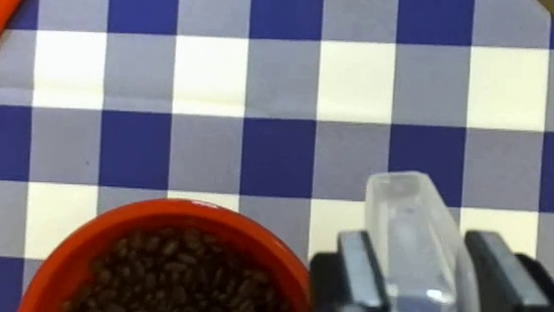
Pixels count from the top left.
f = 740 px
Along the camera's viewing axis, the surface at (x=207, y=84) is 43 centimeters out.
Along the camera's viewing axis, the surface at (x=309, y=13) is 42 centimeters out.
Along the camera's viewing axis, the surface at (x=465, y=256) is 17 centimeters out.
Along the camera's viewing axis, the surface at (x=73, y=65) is 44 centimeters out.
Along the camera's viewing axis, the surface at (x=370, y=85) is 42 centimeters out.
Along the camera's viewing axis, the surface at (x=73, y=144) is 43 centimeters out.
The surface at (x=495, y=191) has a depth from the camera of 40 centimeters.
